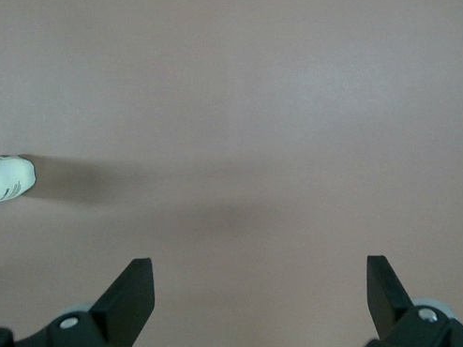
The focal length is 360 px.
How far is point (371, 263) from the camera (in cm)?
13.9
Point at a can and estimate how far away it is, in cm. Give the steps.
Position in the image: (7, 178)
Endpoints: (9, 156), (9, 199)
Size in the image = 199 - 156 = 43 px
Actual size ≈ 7.1 cm
Depth = focal length × actual size / size in the image = 360 × 7.1 / 43 = 59.4 cm
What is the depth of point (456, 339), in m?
0.099
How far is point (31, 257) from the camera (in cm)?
64.4
